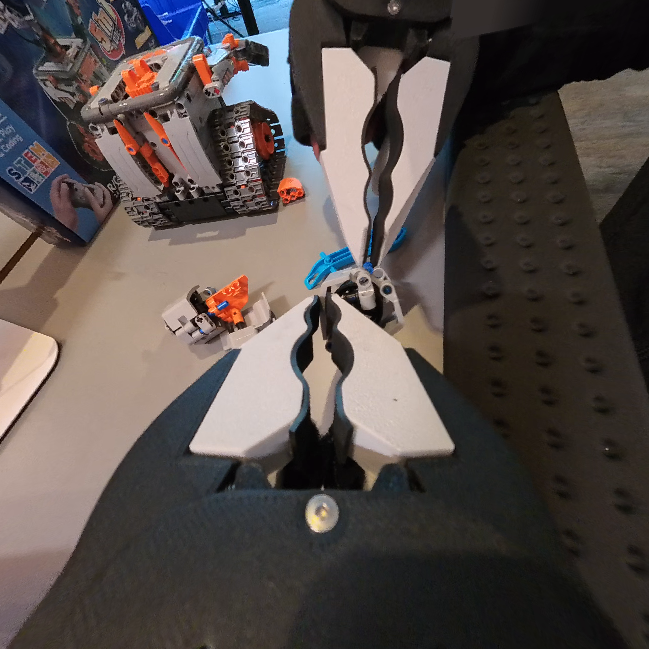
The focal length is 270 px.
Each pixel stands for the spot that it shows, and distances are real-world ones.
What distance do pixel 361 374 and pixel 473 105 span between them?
0.321 m

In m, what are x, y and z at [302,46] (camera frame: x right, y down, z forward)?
(-0.010, -0.126, 0.123)

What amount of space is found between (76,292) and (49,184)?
0.116 meters

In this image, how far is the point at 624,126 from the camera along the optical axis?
1198 mm

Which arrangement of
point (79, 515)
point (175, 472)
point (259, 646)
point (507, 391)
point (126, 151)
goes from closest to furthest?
point (259, 646), point (175, 472), point (507, 391), point (79, 515), point (126, 151)

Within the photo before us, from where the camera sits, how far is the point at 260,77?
43.9 cm

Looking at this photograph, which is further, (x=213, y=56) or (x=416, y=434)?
(x=213, y=56)

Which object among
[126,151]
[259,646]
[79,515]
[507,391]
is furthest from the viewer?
[126,151]

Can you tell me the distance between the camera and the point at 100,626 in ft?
0.124

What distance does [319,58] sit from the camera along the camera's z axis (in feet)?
0.411

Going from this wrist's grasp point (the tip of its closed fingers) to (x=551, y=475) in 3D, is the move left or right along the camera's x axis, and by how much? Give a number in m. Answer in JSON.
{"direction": "right", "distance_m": 0.110}

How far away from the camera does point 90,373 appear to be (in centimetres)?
24.2

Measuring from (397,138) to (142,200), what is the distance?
261 millimetres

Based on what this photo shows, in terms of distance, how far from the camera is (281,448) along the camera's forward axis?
0.224 feet

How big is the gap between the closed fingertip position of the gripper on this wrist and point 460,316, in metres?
0.095

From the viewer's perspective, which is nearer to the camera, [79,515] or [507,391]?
[507,391]

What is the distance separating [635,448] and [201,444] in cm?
19.3

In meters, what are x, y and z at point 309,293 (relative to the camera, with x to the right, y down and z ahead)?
(-0.013, -0.027, 0.234)

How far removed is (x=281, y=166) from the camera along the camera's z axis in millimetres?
316

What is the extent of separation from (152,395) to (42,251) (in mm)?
292

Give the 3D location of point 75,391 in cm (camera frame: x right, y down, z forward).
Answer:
(-21.7, 5.8, 23.7)

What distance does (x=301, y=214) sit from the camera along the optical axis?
28.0 centimetres

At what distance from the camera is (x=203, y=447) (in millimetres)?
64

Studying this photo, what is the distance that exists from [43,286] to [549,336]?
0.480 metres

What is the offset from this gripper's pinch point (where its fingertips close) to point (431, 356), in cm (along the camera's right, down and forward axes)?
(7.5, 3.7, 3.8)

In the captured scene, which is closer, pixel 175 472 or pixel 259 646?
pixel 259 646

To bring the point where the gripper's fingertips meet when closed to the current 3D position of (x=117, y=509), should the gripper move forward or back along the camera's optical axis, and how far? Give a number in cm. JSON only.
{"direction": "back", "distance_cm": 9.8}
